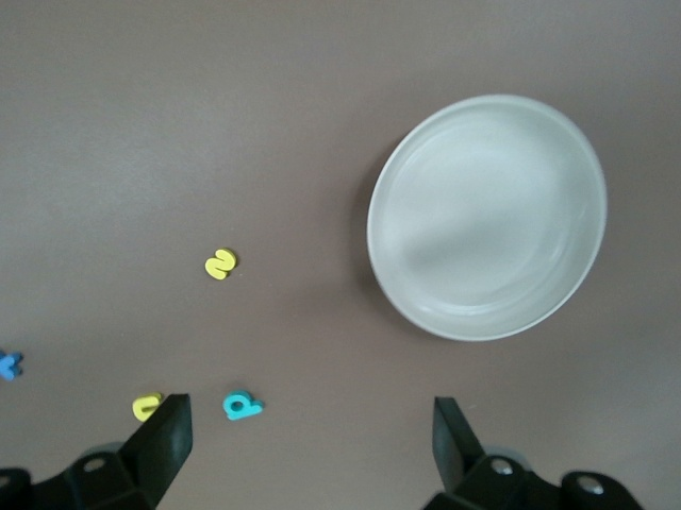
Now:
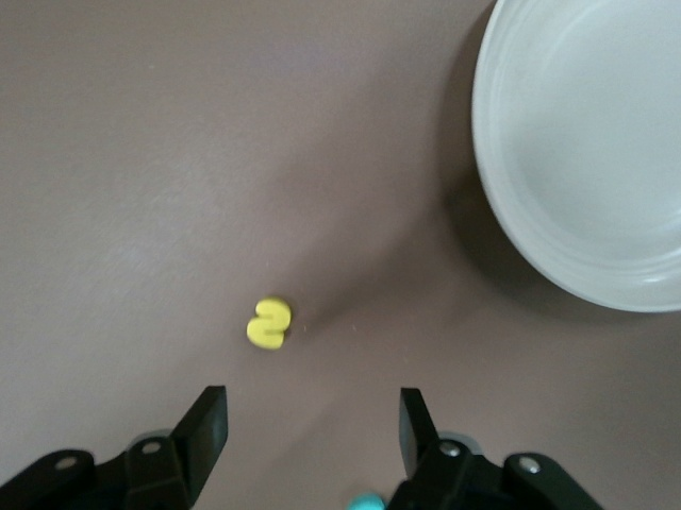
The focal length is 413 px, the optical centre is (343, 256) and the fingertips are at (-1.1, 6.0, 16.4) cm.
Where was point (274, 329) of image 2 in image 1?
[222, 268]
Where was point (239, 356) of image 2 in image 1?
[197, 276]
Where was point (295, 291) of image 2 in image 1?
[243, 250]
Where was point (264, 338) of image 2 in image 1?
[214, 271]
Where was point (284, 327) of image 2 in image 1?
[229, 269]
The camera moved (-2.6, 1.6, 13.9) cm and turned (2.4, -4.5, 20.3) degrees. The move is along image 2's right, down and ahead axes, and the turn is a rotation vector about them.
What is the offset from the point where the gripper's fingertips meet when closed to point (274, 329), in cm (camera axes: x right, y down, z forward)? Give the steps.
Match in image 1: (222, 268)
Lens distortion: small, but the shift is too small to rely on once the turn is undone
Depth by eye ≈ 21.3 cm
Right of the camera = (x − centre x) × depth ÷ focal length = (274 − 343) × 21.3 ÷ 413 = -3.6 cm
Down from the camera = (y − centre y) × depth ÷ focal length = (329 − 256) × 21.3 ÷ 413 = 3.8 cm
From the fingertips = (right, down, depth) − fingertips = (-3.6, 3.8, 21.3) − (-1.1, 6.0, 16.4) = (-2.5, -2.2, 4.9) cm
Is that point where the fingertips would close? no
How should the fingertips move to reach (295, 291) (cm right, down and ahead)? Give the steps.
Match in image 1: (243, 250)
Lens distortion: small, but the shift is too small to rely on once the turn is undone
Depth by eye ≈ 21.8 cm
Right of the camera = (x − centre x) × depth ÷ focal length = (295 − 343) × 21.8 ÷ 413 = -2.5 cm
Down from the camera = (y − centre y) × depth ÷ focal length = (291 − 256) × 21.8 ÷ 413 = 1.8 cm
From the fingertips = (right, down, depth) − fingertips = (-2.5, 1.8, 21.8) − (-1.1, 6.0, 16.4) = (-1.4, -4.2, 5.4) cm
Is that point where the fingertips would close? no
